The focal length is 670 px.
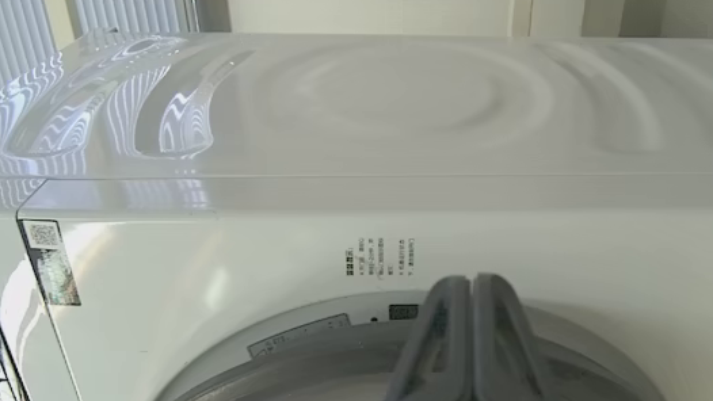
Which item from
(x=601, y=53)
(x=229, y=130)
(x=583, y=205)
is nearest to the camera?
(x=583, y=205)

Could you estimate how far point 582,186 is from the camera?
15.99 inches

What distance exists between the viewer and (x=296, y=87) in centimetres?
54.4

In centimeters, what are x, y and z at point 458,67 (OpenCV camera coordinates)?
(8.8, -11.5, 56.7)

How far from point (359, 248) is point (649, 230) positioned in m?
0.179

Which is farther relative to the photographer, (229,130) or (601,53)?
(601,53)

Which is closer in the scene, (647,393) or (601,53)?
(647,393)

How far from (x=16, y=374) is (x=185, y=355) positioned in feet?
0.401

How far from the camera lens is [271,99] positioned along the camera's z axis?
52.8 centimetres

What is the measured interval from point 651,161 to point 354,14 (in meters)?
0.773

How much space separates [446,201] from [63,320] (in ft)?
0.855

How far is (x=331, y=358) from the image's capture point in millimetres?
406

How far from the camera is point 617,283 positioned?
41.5cm

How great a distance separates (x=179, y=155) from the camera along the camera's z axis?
0.464 metres

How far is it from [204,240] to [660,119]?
1.095 ft

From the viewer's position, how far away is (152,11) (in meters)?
1.134

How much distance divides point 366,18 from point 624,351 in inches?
31.65

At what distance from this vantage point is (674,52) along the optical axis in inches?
23.34

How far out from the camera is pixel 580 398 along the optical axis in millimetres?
403

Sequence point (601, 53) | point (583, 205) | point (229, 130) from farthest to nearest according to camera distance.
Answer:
1. point (601, 53)
2. point (229, 130)
3. point (583, 205)

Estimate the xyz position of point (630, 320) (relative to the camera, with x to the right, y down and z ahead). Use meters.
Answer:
(0.185, 0.082, 0.431)

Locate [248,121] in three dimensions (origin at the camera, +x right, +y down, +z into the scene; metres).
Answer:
(-0.077, -0.058, 0.498)

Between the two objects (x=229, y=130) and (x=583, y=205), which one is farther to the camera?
(x=229, y=130)
